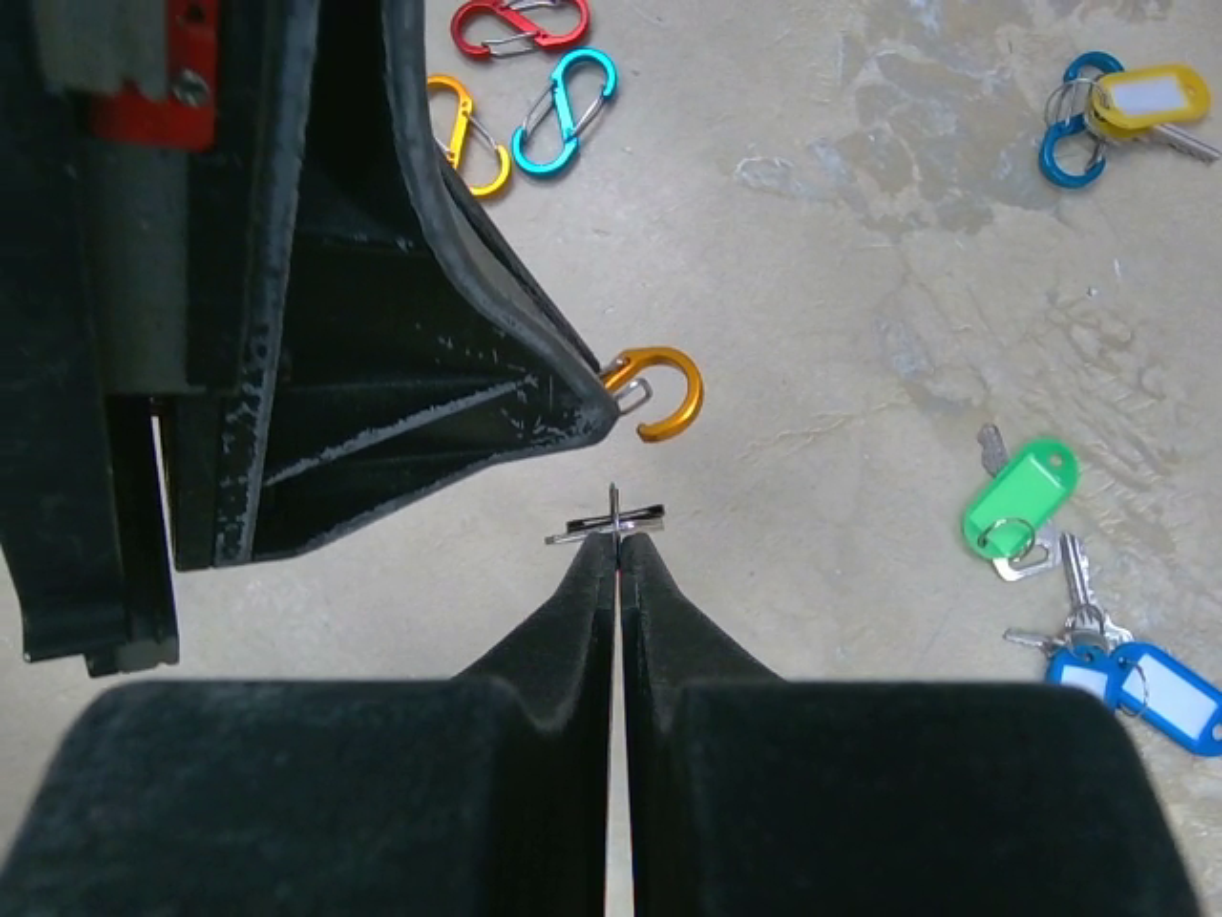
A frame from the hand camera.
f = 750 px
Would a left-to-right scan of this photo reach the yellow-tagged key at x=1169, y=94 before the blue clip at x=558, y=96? no
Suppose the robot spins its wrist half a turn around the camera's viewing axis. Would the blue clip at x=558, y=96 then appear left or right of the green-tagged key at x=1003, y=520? right
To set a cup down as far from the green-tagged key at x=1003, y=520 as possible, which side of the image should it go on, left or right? left
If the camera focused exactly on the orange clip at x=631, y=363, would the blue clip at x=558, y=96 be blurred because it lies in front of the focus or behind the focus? behind the focus
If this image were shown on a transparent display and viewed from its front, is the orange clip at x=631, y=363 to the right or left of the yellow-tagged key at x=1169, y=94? left
